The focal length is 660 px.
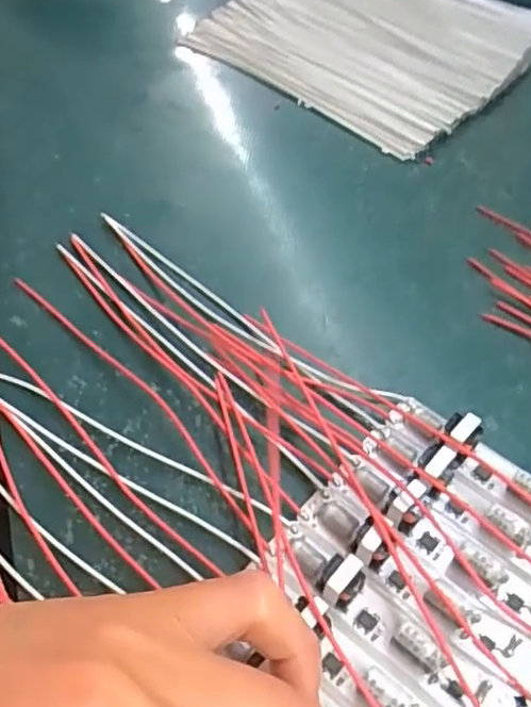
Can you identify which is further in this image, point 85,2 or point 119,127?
point 85,2

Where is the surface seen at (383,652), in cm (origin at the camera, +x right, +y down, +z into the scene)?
(3.2, 8.0, 17.2)

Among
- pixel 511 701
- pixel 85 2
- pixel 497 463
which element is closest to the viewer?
pixel 511 701

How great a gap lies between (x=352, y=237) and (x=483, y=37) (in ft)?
0.511

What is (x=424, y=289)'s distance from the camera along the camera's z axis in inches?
10.13

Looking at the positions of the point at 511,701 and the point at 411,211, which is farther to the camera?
the point at 411,211

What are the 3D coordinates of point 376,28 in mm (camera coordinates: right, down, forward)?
(58, -169, 359)

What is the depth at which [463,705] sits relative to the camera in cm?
16.4

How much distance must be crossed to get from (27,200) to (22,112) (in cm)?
6.7

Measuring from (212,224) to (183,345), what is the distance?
68 millimetres

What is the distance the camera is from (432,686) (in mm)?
167

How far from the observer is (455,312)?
250 millimetres

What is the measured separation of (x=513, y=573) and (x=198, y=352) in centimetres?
12.1

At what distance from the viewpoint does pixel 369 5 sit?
1.216 ft

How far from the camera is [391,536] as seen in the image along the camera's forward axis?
17.9cm

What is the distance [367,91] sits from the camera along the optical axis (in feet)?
1.081

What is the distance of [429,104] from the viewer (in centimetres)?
32.1

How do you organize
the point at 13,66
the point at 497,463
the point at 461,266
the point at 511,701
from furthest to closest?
the point at 13,66 → the point at 461,266 → the point at 497,463 → the point at 511,701

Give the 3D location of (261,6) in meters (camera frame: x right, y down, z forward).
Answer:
(-0.003, -0.186, 0.368)

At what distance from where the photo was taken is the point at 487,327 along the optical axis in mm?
245

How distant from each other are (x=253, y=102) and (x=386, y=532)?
231 millimetres

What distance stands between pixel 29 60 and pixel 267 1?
13.2 cm

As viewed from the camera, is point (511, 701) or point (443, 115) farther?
point (443, 115)
